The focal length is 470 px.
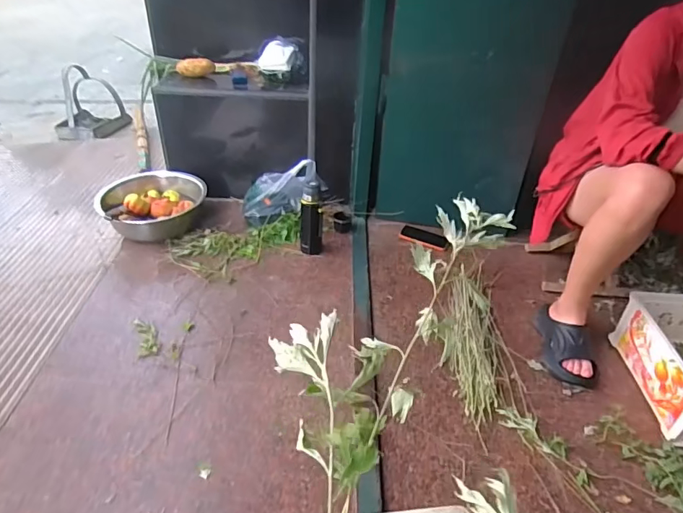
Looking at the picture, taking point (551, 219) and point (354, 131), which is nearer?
point (551, 219)

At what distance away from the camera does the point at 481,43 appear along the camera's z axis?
1341 mm

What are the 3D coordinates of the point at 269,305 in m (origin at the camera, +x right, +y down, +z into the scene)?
(-0.206, 0.142, 1.358)

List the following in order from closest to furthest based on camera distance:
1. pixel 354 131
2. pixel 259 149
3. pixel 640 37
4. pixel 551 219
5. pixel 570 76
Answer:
pixel 640 37 → pixel 551 219 → pixel 570 76 → pixel 354 131 → pixel 259 149

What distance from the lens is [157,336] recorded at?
4.262 feet

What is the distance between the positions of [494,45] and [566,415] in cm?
99.2

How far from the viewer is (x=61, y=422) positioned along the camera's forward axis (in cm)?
111.8

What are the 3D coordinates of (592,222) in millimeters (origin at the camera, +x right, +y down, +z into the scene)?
(545, -74, 1026)

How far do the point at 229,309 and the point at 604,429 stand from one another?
3.168ft

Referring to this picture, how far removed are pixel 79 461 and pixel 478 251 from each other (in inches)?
47.32

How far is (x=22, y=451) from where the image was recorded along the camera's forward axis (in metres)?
1.05

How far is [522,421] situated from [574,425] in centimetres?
12.6

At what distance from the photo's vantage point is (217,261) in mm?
1533

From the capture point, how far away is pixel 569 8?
1259 mm

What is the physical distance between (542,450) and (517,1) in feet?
3.66

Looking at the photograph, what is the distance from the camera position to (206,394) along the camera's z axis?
1106mm

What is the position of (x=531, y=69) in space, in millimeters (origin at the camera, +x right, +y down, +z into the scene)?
(541, -535, 1350)

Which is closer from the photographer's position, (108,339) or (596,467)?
(596,467)

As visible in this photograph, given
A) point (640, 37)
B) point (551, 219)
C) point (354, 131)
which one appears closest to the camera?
point (640, 37)

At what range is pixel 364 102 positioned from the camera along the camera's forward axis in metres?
1.53

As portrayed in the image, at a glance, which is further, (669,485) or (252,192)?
(252,192)

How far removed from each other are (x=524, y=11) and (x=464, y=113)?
315 millimetres

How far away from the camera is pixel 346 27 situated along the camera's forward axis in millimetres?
1581
